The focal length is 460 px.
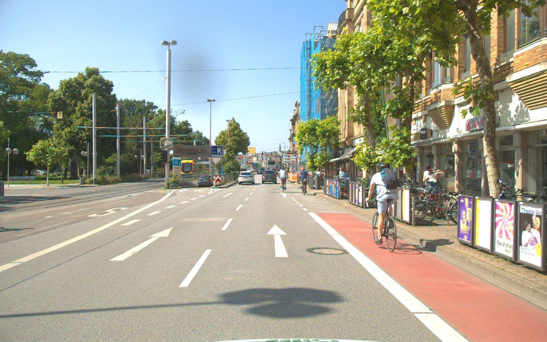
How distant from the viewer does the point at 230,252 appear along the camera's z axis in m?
9.15

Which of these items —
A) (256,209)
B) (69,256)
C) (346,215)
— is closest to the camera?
(69,256)

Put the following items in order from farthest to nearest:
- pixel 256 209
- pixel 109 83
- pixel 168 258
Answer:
pixel 109 83 > pixel 256 209 > pixel 168 258

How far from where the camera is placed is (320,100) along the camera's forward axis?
173 feet

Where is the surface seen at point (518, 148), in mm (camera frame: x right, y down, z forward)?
(8089, -640, 15495)

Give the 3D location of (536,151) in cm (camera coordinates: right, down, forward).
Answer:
(862, -53, 1532)

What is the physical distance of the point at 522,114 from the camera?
600 inches

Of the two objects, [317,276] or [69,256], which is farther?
[69,256]

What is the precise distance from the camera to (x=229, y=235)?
11.5 m

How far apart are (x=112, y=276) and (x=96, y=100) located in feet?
198

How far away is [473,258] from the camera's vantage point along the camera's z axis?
8067 millimetres

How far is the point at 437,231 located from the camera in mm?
11792

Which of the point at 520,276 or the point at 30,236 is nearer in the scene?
the point at 520,276

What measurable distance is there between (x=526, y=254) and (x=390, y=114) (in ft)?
34.3

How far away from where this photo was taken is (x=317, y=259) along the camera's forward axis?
835 centimetres

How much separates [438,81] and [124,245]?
17612 millimetres

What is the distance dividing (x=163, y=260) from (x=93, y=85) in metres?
61.2

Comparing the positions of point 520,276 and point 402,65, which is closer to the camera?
point 520,276

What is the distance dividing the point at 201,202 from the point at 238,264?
1725cm

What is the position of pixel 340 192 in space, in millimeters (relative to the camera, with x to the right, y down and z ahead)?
(3329, 1236, 24434)

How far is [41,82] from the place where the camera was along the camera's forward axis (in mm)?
79199

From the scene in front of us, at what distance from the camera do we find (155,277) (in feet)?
22.7

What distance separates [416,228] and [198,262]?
6578 millimetres
